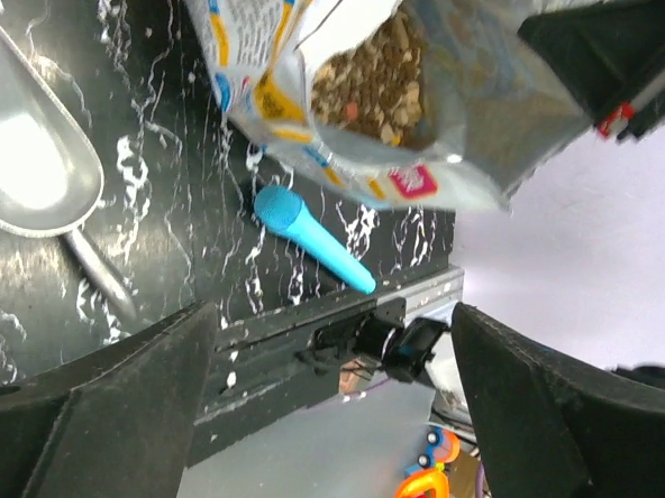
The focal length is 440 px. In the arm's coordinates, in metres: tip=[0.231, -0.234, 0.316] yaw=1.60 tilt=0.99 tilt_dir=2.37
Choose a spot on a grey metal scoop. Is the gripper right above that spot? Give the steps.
Grey metal scoop: at (46, 177)
Where the gripper would land: (68, 220)
Gap right in the picture ≈ -0.003 m
Gap up in the picture ≈ 0.030 m
Picture right, in the arm's axes = (cos(yaw), sin(yaw)) = (cos(1.60), sin(1.60)) = (-0.029, 1.000)
Picture up, in the arm's axes = (-sin(yaw), cos(yaw)) = (-1.000, -0.029)
Move = gap right * picture right + gap up * picture up = -0.003 * (-0.029, 1.000) + 0.030 * (-1.000, -0.029) = (-0.030, -0.004) m
Target = tip + move = (0.231, -0.234) + (-0.030, -0.004) = (0.201, -0.238) m
Length of the move = sqrt((-0.030)^2 + (-0.004)^2) = 0.030 m
Lined up (within 0.02 m)? 0.030 >= 0.02, so no
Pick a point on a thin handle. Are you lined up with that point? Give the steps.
Thin handle: at (106, 278)
Where the gripper would land: (68, 220)
Gap right in the picture ≈ 0.023 m
Gap up in the picture ≈ -0.052 m
Picture right, in the arm's axes = (cos(yaw), sin(yaw)) = (cos(1.60), sin(1.60)) = (-0.029, 1.000)
Picture up, in the arm's axes = (-sin(yaw), cos(yaw)) = (-1.000, -0.029)
Move = gap right * picture right + gap up * picture up = 0.023 * (-0.029, 1.000) + (-0.052) * (-1.000, -0.029) = (0.051, 0.025) m
Target = tip + move = (0.231, -0.234) + (0.051, 0.025) = (0.282, -0.209) m
Length of the move = sqrt(0.051^2 + 0.025^2) = 0.057 m
Lined up (within 0.02 m)? 0.057 >= 0.02, so no
